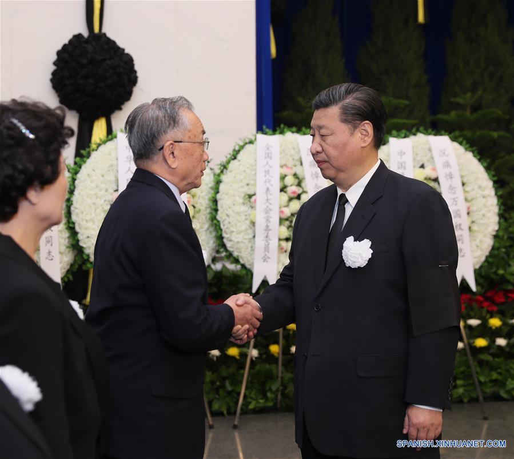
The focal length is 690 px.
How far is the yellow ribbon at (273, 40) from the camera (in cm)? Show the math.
Edge pixels: (271, 25), (272, 59)
Physical span ~ 30.9 cm
Apparent span = sqrt((272 - 271)**2 + (59 - 25)**2) = 34 px
Distance from the camera = focal length * physical span / apparent span = 690 * 30.9 / 34 = 627.1 cm
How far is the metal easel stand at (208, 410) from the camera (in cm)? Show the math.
Edge pixels: (203, 395), (212, 429)
Physical span ~ 21.0 cm
Apparent span = sqrt((212 - 203)**2 + (429 - 395)**2) = 35 px
Distance from the camera = focal length * physical span / apparent span = 690 * 21.0 / 35 = 414.0 cm
